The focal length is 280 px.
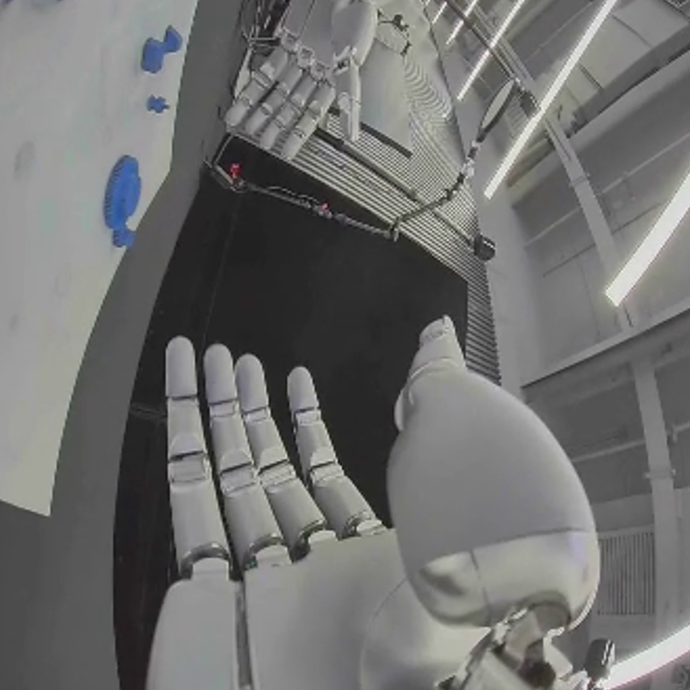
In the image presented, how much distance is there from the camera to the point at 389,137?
25.87 inches

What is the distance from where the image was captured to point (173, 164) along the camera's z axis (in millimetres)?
429

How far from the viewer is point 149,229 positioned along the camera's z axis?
42.0 cm

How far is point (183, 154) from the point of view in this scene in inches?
18.46

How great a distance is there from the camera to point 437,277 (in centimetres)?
135.8

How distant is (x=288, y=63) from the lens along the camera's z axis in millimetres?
255

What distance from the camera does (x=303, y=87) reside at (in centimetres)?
27.2

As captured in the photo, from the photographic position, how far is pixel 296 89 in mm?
272
